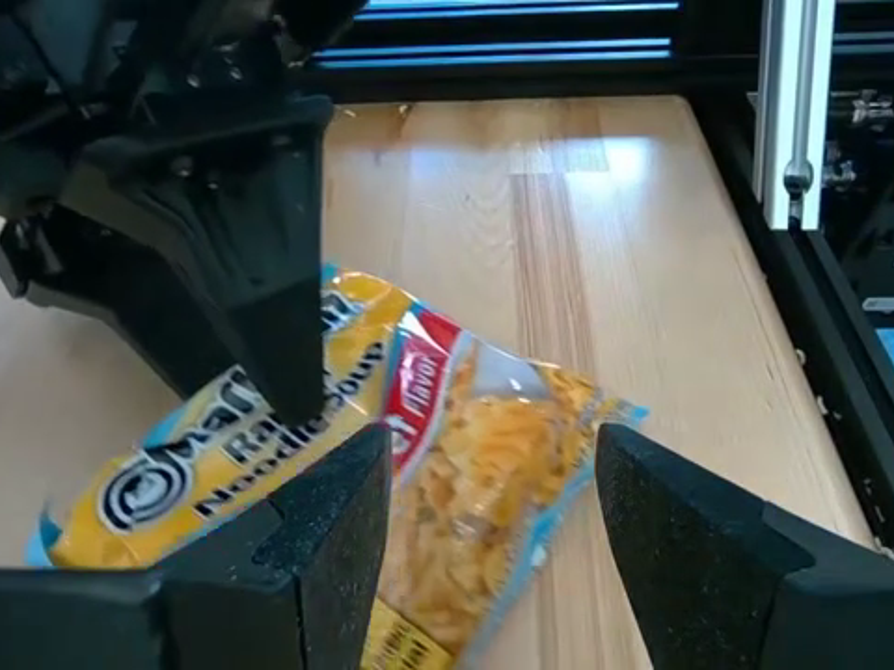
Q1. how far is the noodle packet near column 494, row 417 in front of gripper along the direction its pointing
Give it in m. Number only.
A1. 0.055

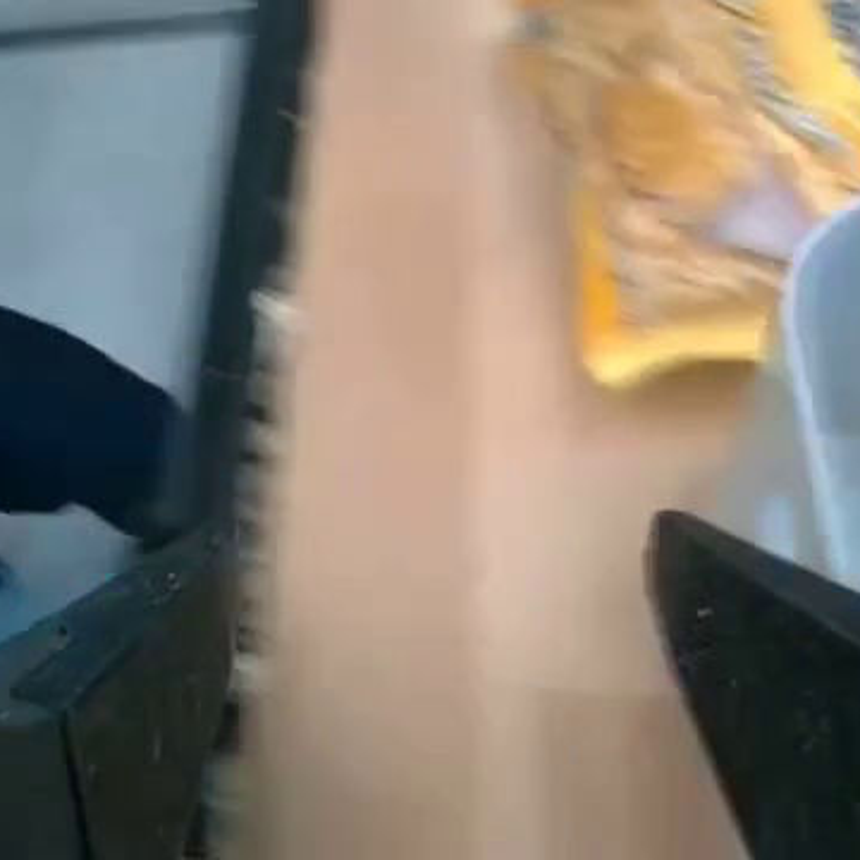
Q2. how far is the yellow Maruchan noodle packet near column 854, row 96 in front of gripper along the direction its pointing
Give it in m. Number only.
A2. 0.125

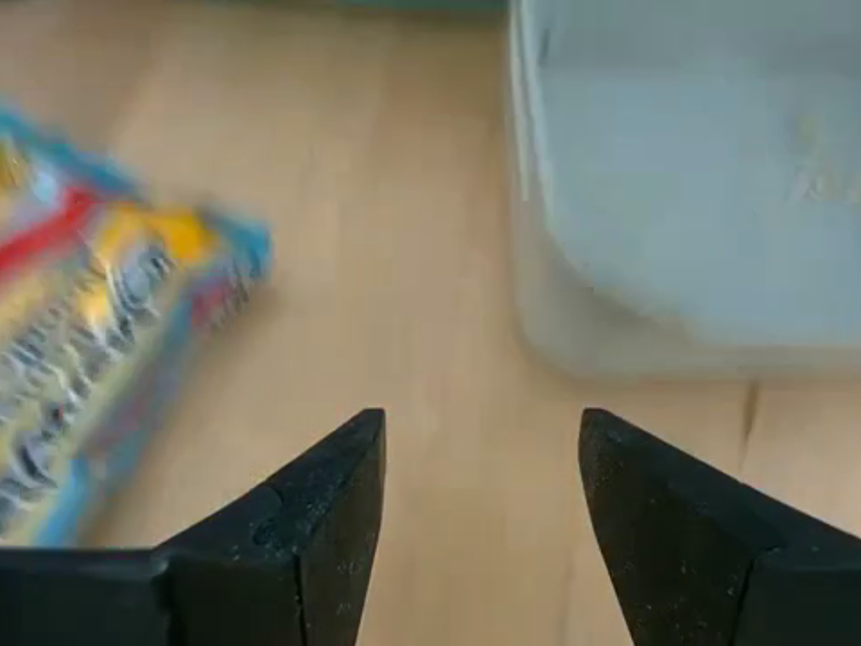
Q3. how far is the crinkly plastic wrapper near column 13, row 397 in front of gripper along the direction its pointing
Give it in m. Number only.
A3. 0.041

